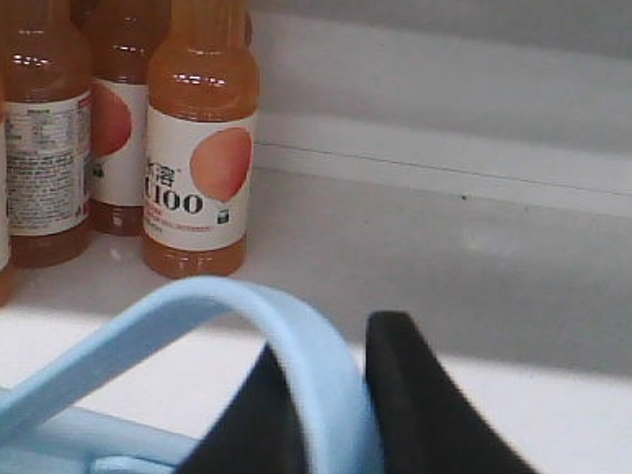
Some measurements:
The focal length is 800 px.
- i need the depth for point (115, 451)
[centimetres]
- About 17.1 centimetres.
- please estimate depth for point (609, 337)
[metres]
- About 0.504 metres.
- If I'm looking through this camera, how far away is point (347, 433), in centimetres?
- About 9.2 centimetres.
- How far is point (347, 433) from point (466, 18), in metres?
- About 0.517 metres.
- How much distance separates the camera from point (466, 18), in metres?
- About 0.567 metres.
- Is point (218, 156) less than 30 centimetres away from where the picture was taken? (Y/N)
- N.
